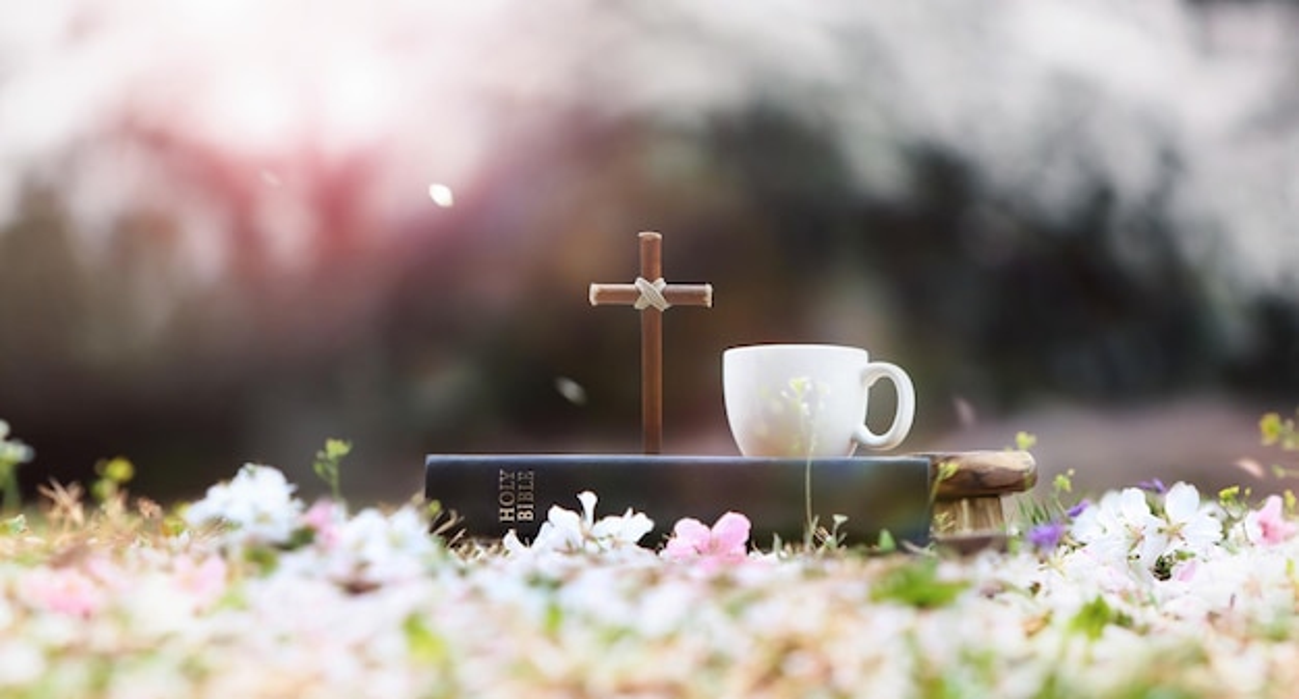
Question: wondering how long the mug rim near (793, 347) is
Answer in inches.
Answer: approximately 2.5in

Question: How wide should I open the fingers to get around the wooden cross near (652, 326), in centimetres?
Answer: approximately 5.7cm

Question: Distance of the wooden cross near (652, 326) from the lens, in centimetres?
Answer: approximately 97.2cm

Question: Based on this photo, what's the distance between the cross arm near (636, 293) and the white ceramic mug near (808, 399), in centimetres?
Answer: approximately 11.9cm

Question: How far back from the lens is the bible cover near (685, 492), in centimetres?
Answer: approximately 85.5cm

